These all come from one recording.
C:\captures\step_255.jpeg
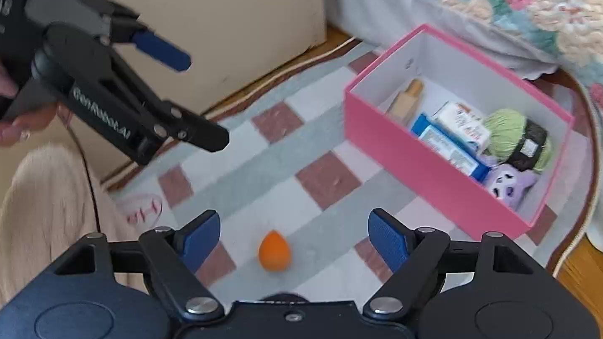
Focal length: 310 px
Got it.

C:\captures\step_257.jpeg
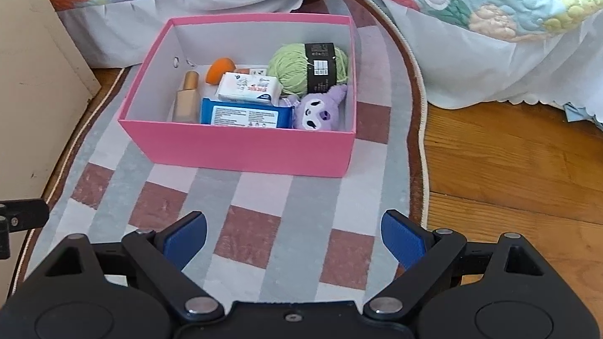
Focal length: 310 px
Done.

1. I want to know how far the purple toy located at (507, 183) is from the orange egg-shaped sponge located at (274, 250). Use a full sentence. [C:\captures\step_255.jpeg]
The real-world distance between the purple toy located at (507, 183) and the orange egg-shaped sponge located at (274, 250) is approximately 31.7 cm.
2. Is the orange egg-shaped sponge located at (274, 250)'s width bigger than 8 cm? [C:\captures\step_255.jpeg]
No
